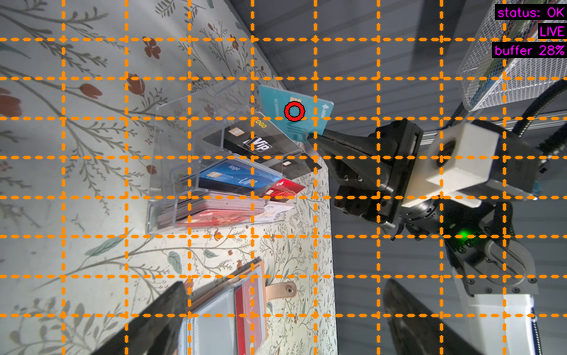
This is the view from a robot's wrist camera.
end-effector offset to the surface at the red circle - 0.011 m to the right, 0.060 m up, 0.102 m forward
